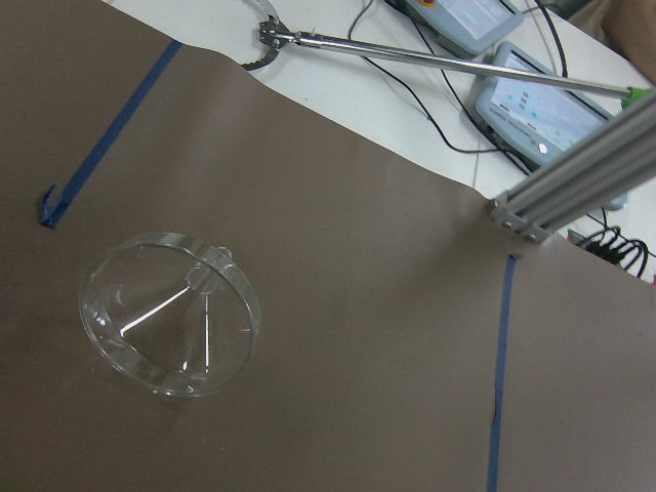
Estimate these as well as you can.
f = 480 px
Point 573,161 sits 42.6 centimetres from the camera.
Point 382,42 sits 73.7 centimetres from the camera.
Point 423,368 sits 40.6 centimetres from the camera.
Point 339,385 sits 37.2 centimetres from the camera.
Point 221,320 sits 35.8 centimetres from the camera.
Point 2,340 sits 30.0 centimetres from the camera.
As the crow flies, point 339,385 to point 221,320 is 10.5 centimetres.
